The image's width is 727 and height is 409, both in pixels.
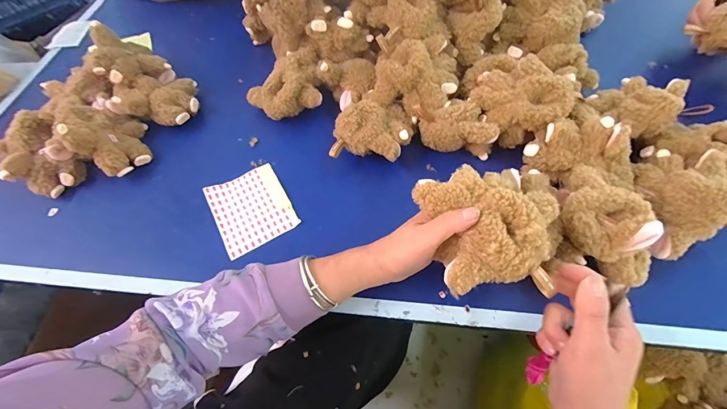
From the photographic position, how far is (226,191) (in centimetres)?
46.5

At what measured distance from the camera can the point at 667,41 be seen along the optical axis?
60.8cm

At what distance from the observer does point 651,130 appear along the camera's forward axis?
16.50 inches

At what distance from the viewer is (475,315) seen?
0.364m

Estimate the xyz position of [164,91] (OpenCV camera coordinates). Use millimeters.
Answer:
(-319, -181, 517)

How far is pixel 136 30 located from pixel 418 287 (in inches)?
31.57

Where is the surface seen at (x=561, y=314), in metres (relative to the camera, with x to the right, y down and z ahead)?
(0.190, 0.106, 0.310)

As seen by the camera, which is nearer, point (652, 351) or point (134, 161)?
point (134, 161)

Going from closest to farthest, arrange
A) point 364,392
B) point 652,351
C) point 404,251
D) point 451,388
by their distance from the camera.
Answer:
point 404,251
point 364,392
point 652,351
point 451,388

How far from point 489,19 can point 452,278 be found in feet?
1.244

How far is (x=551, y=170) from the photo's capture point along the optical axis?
406mm

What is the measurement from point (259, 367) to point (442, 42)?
1.711 feet

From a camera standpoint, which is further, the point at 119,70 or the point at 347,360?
the point at 119,70

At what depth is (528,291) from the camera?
1.188 ft

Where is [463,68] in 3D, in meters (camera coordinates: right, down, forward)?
(0.156, -0.212, 0.503)

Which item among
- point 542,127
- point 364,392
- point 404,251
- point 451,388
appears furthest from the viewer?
point 451,388

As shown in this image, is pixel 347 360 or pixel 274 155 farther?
pixel 274 155

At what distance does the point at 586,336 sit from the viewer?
25.6cm

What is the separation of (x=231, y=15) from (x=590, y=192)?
0.709m

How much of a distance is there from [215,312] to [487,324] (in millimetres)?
288

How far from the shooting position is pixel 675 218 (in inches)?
14.20

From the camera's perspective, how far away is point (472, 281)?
11.29 inches

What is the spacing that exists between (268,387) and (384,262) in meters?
0.247
